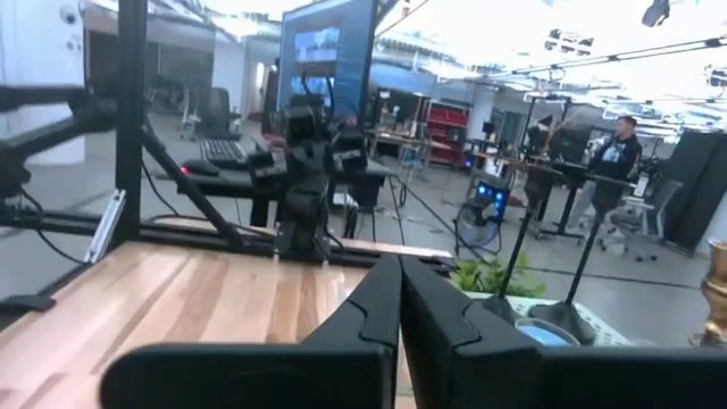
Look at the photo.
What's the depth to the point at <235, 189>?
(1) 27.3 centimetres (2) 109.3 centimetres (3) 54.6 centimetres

(2) 109.3 centimetres

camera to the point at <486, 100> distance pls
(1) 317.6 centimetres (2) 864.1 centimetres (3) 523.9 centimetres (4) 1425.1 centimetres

(3) 523.9 centimetres

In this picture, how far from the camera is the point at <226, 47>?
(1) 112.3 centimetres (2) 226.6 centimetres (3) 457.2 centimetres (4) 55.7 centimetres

(3) 457.2 centimetres

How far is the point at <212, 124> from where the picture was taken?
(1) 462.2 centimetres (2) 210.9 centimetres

(1) 462.2 centimetres

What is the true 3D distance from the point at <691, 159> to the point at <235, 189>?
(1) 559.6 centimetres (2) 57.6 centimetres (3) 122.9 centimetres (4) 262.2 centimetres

(1) 559.6 centimetres

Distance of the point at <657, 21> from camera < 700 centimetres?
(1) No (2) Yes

(2) Yes

